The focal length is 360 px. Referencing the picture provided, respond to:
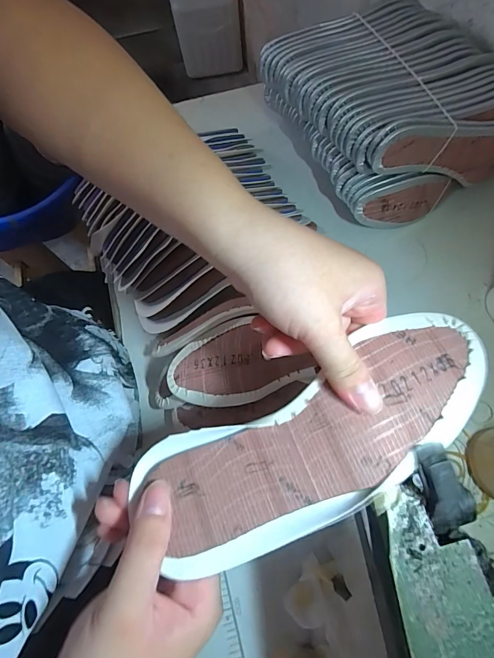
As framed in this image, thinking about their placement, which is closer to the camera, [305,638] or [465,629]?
[465,629]

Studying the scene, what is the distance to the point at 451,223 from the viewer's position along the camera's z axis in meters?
0.434

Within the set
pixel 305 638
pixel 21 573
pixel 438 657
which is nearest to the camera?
pixel 438 657

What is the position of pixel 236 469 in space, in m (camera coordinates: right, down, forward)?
(-0.006, 0.080, 0.222)

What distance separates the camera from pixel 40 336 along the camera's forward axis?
299 millimetres

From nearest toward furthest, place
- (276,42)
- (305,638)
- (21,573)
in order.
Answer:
(21,573)
(305,638)
(276,42)

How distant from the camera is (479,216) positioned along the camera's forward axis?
0.431 metres

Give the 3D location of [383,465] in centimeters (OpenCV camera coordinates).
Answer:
(7.2, 7.0, 19.7)

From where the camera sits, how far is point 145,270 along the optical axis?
1.324 feet

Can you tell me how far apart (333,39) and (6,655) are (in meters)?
0.563

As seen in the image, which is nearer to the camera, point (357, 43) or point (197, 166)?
point (197, 166)

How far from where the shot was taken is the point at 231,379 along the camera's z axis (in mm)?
342

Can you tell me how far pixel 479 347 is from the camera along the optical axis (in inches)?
8.91

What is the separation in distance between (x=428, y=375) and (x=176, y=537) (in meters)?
0.172

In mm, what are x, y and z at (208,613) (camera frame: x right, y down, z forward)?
(-20, 152, 215)

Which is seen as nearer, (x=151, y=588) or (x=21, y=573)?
(x=151, y=588)

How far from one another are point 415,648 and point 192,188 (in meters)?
0.247

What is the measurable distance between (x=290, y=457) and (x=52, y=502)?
0.161m

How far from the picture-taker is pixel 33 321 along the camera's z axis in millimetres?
297

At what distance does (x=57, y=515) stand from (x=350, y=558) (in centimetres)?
24.6

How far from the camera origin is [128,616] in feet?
0.636

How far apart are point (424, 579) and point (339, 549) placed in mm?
173

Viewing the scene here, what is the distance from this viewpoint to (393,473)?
0.642 feet
